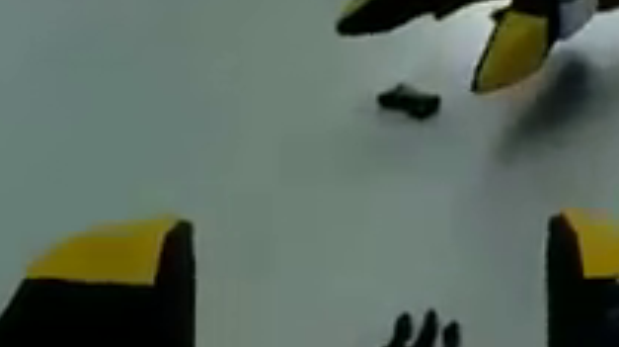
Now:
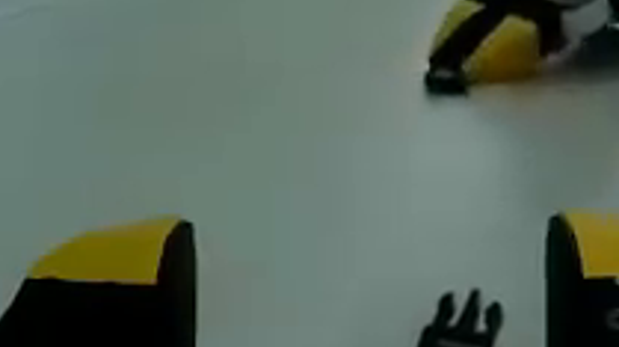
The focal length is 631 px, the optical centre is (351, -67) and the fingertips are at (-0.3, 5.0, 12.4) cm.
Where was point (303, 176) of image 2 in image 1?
[268, 193]
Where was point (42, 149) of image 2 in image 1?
[14, 172]
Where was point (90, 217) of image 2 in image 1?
[82, 219]
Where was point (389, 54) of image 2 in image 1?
[355, 66]
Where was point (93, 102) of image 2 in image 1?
[61, 124]
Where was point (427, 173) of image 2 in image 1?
[395, 185]
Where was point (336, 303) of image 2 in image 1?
[298, 324]
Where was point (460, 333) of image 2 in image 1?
out of view
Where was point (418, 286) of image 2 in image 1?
[380, 304]
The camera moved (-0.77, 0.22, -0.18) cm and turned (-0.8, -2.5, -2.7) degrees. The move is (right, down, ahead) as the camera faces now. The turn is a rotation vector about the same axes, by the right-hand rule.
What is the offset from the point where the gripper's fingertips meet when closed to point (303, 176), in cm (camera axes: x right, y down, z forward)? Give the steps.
Same point in image 1: (268, 193)
Lens distortion: too large to triangulate
Depth by eye ≈ 23.6 cm
Right of the camera ≈ -1.9 cm
Down from the camera ≈ 9.6 cm
Offset = (right, down, depth) - fingertips = (-1.9, 9.6, 23.6) - (-0.3, 5.0, 12.4) = (-1.6, 4.6, 11.2) cm
Between the fingers? no
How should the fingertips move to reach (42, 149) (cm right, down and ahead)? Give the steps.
Same point in image 1: (14, 172)
Lens distortion: too large to triangulate
Depth by eye ≈ 23.6 cm
Right of the camera ≈ -13.2 cm
Down from the camera ≈ 9.3 cm
Offset = (right, down, depth) - fingertips = (-13.2, 9.3, 23.6) - (-0.3, 5.0, 12.4) = (-12.9, 4.3, 11.2) cm
Between the fingers? no
